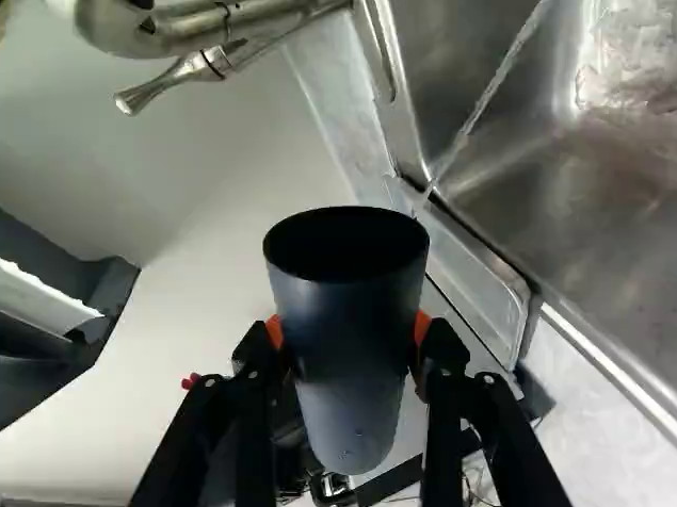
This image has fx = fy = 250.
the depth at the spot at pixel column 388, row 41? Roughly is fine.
28 centimetres.
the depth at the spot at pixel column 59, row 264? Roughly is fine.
42 centimetres.
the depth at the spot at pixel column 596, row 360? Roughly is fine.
21 centimetres.
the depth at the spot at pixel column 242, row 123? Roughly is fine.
41 centimetres.
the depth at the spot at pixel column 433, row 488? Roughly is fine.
8 centimetres.
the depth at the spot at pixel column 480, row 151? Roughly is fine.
36 centimetres.
